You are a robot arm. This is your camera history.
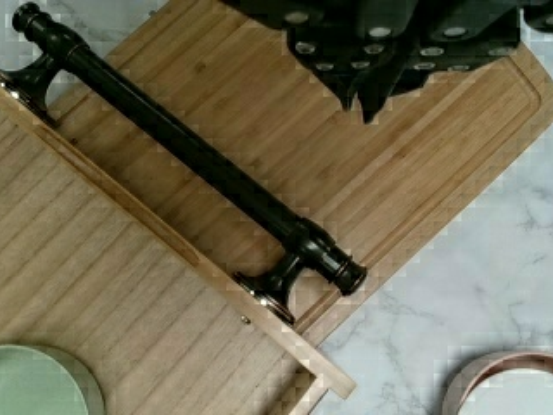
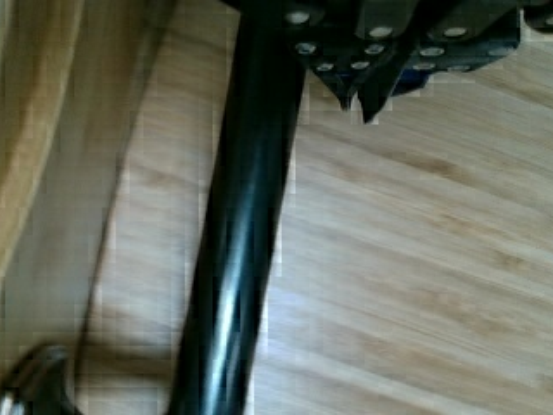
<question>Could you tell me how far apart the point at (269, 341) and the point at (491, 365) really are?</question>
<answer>9.7 centimeters.</answer>
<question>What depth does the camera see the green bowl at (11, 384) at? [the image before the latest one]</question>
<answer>39.5 centimeters.</answer>
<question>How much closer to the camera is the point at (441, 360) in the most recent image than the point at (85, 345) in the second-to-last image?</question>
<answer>17.8 centimeters.</answer>
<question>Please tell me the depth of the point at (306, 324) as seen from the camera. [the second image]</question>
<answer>22.4 centimeters.</answer>
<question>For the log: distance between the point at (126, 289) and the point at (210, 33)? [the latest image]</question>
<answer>10.9 centimeters.</answer>
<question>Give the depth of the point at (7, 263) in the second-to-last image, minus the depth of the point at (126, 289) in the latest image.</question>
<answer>20.7 centimeters.</answer>
